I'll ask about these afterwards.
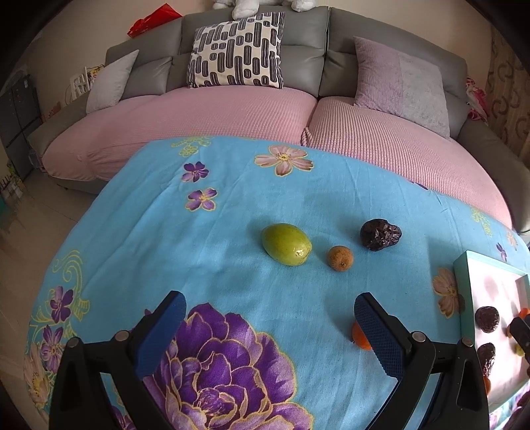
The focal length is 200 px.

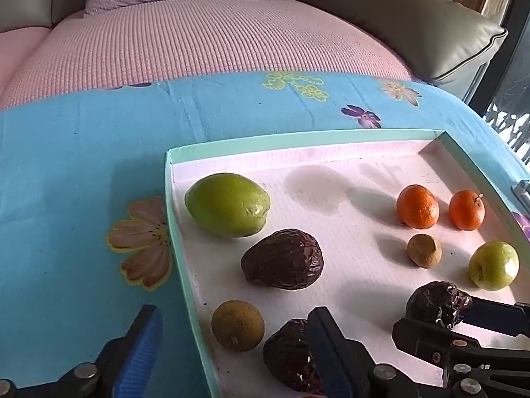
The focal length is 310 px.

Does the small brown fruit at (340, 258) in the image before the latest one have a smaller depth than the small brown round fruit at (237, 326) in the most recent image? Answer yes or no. no
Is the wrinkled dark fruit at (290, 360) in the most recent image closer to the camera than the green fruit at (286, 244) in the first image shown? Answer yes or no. yes
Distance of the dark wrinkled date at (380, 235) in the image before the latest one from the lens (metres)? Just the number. 0.190
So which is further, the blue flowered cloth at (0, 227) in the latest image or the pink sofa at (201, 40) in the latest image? pink sofa
